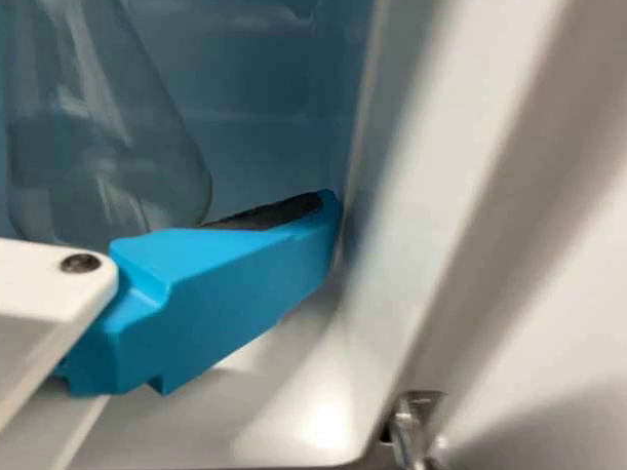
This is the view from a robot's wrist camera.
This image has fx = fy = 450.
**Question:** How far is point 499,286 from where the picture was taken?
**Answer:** About 88 millimetres.

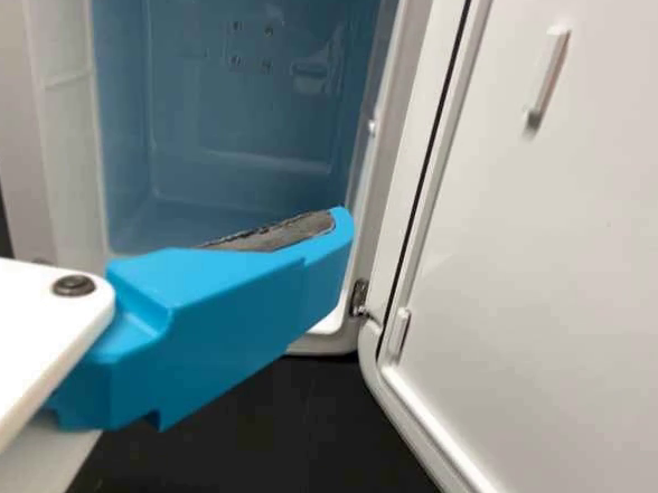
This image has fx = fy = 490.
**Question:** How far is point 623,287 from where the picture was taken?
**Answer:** About 194 millimetres.

